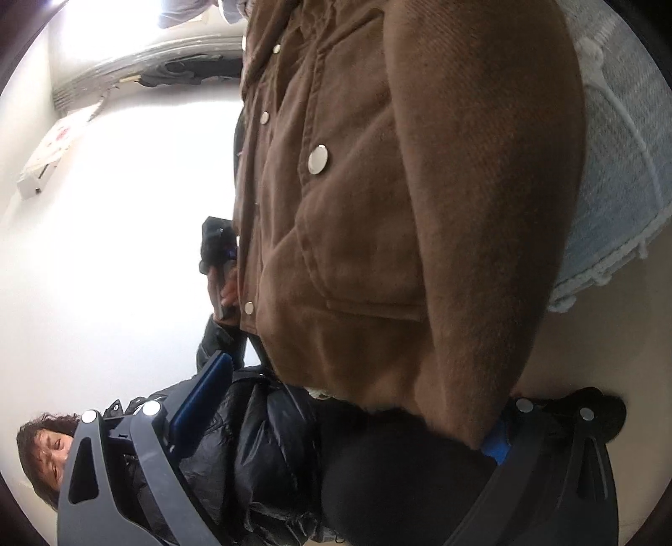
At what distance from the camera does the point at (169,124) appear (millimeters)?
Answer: Approximately 1506 millimeters
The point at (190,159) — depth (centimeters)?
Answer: Approximately 149 centimeters
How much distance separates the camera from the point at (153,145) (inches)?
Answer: Approximately 55 inches
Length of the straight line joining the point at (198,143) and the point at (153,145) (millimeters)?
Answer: Approximately 381 millimeters
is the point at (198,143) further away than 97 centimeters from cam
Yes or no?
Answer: Yes
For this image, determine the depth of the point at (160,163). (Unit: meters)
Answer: Approximately 1.37 meters
